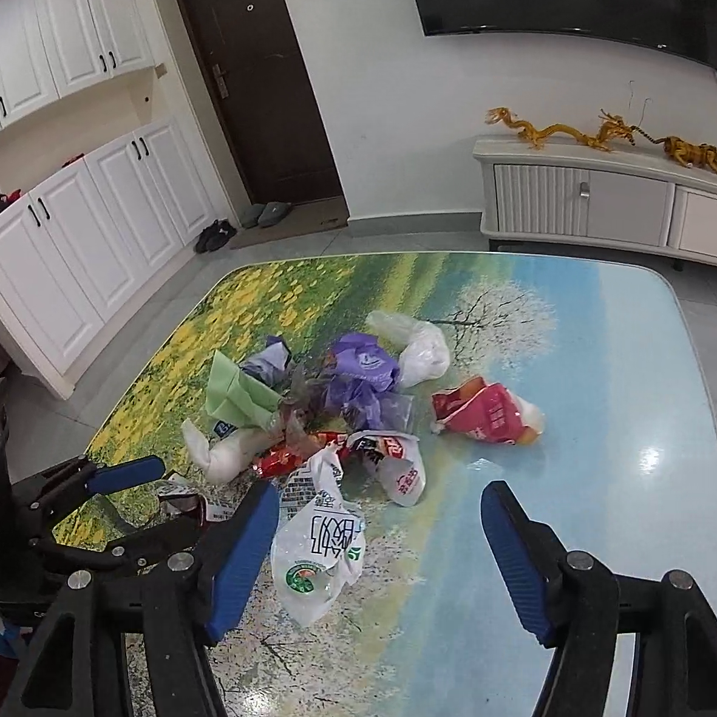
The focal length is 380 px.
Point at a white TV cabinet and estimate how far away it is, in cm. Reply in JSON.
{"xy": [660, 206], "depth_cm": 79.1}
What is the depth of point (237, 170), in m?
2.03
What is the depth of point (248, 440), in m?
0.26
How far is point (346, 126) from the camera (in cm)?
119.2
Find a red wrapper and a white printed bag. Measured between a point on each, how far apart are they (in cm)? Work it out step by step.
Red wrapper: at (487, 419), depth ~ 22.2 cm
White printed bag: at (320, 552), depth ~ 17.0 cm
Difference across the image ~ 11.3 cm
Depth difference = 22.2 - 17.0 = 5.2 cm
Total distance = sqrt(difference across the image**2 + depth difference**2) = sqrt(11.3**2 + 5.2**2) = 12.4 cm
